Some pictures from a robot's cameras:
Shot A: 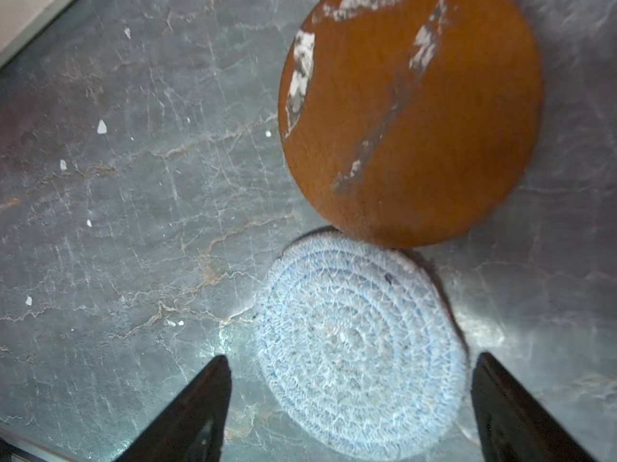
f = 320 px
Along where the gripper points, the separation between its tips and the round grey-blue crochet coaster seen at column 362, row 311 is 54 mm.
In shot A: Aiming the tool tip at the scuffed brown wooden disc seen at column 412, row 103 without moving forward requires 28 mm right and 59 mm up.
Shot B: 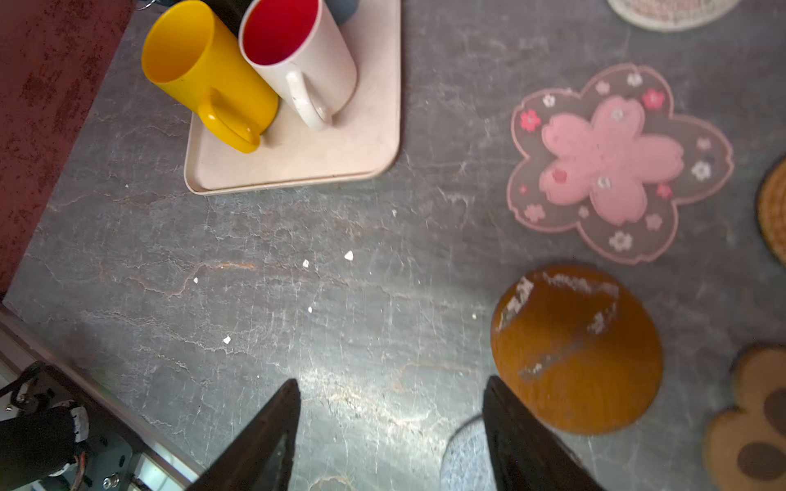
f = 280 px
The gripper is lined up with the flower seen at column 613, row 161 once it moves 184 mm right and 40 mm up.
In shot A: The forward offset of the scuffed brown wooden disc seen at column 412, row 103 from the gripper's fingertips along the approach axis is 70 mm.
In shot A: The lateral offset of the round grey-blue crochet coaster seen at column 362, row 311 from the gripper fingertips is 9 mm right.
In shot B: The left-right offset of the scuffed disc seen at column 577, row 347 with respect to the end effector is 139 mm right.
